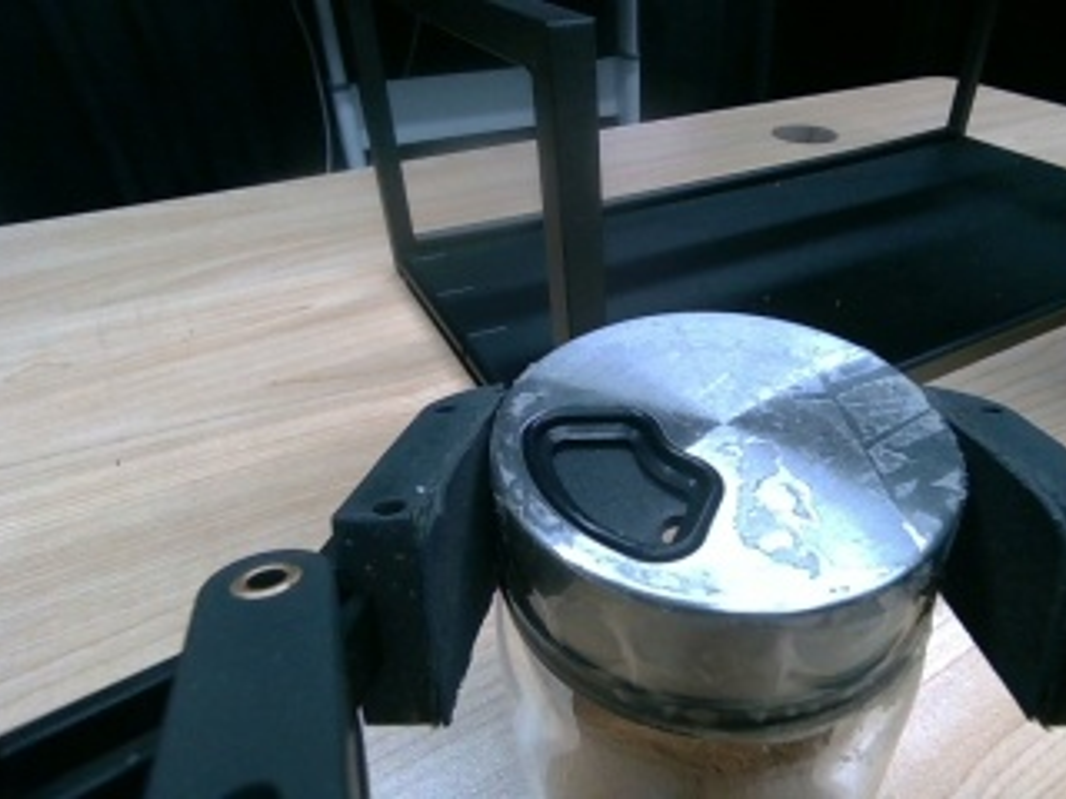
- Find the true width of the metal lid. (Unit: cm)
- 4.2 cm
